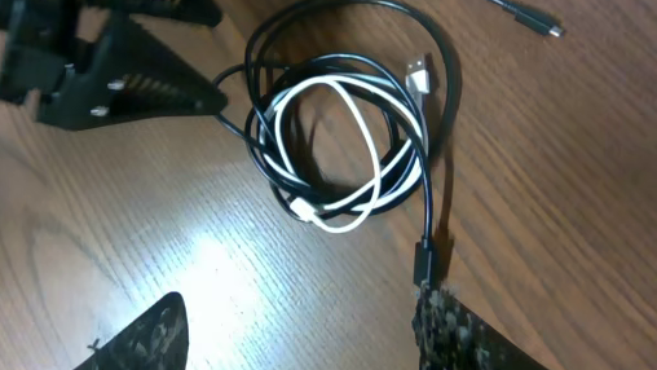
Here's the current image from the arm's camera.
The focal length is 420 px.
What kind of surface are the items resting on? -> A brown wood-grain surface
Which has more distance from the camera: the spot at pixel 550,324 or the spot at pixel 36,35? -> the spot at pixel 550,324
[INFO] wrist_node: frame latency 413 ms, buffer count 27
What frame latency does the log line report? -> The log line reports a frame latency of 413 ms.
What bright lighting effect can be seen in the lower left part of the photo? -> A glare reflection
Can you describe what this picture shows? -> Dark robotic gripper parts reach in around a tangle of coiled black and white cables, with another black cable end near the top right.
